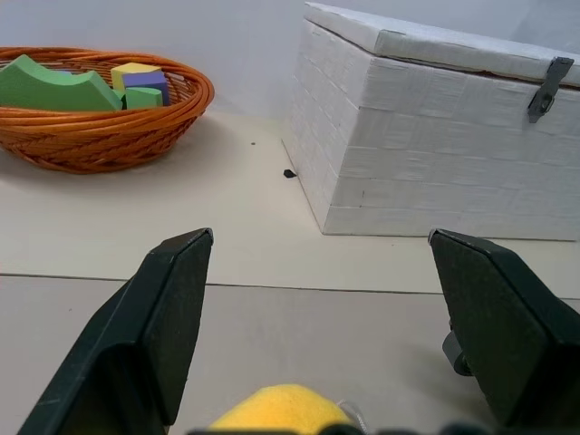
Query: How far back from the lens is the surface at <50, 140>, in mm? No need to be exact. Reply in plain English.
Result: Maybe 298 millimeters.
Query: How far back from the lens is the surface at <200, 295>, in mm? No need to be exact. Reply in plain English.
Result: About 93 millimeters.
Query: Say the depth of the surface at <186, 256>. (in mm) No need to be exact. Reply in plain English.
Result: About 79 millimeters.
